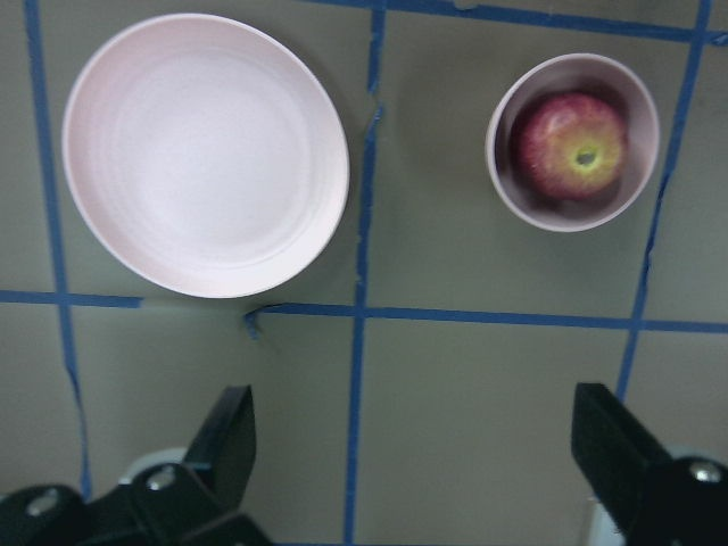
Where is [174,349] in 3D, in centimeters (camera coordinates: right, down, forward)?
(-16.6, 6.6, 44.5)

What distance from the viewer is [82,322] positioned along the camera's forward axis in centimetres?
43.3

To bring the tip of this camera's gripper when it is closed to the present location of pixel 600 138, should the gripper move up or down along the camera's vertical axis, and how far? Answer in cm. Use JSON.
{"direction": "up", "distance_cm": 12.7}

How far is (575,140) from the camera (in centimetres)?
35.3

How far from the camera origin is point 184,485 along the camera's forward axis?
3.89 inches

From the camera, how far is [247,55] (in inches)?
14.59

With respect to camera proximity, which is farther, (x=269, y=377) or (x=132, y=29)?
(x=269, y=377)

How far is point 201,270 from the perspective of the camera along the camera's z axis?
16.27 inches

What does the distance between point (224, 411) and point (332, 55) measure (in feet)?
1.059

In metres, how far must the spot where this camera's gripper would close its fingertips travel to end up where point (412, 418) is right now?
0.336

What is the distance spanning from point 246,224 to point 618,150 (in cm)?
27.3

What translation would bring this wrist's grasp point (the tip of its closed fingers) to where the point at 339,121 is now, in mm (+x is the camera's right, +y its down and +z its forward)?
(-35, -144, 216)

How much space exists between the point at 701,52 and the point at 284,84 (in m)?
0.320

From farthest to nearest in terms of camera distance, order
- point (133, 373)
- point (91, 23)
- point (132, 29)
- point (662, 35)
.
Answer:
point (133, 373) → point (662, 35) → point (91, 23) → point (132, 29)

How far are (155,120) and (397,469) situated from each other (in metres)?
0.362

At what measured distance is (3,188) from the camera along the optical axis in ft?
1.309

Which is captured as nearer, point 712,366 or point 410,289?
point 410,289

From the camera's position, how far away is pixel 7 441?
0.459m

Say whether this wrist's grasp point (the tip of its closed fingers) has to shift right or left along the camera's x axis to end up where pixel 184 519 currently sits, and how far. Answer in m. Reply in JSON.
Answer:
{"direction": "left", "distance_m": 0.042}

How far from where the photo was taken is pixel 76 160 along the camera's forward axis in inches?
14.69

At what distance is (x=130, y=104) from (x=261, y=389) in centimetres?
24.9

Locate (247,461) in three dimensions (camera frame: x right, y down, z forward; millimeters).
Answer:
(-33, 49, 138)

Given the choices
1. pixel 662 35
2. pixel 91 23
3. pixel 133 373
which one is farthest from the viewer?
pixel 133 373

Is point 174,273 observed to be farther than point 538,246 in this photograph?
No

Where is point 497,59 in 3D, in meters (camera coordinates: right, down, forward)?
(0.094, -0.159, 0.399)

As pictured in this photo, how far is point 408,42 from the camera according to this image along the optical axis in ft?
1.280

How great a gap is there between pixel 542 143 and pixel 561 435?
11.19 inches
